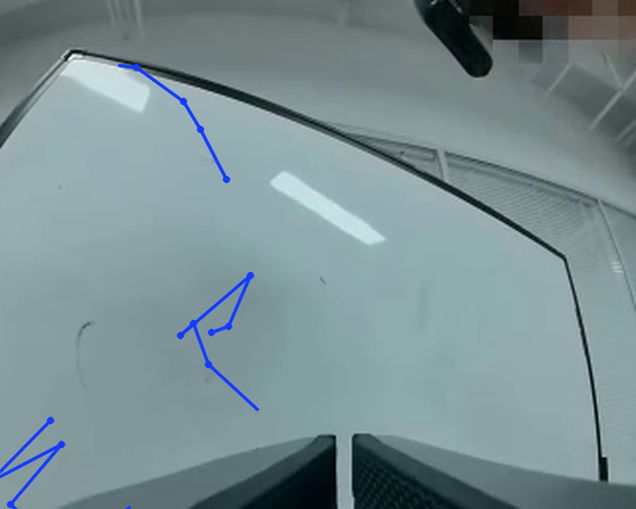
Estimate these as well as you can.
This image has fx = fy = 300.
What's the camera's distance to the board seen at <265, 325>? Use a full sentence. The distance from the camera to the board seen at <265, 325> is 295 mm.
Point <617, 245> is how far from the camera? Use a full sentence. Point <617, 245> is at a depth of 1226 mm.
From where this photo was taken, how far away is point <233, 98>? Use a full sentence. The camera depth at point <233, 98> is 416 mm.
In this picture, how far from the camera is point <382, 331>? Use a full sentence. In camera coordinates, point <382, 331> has a depth of 349 mm.
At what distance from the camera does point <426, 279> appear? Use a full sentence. Point <426, 279> lies at roughly 420 mm from the camera.
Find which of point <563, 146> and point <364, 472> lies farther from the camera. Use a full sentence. Seen from the camera, of point <563, 146> and point <364, 472> the further one is point <563, 146>.
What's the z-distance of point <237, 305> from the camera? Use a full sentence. Looking through the camera, point <237, 305> is about 292 mm away.
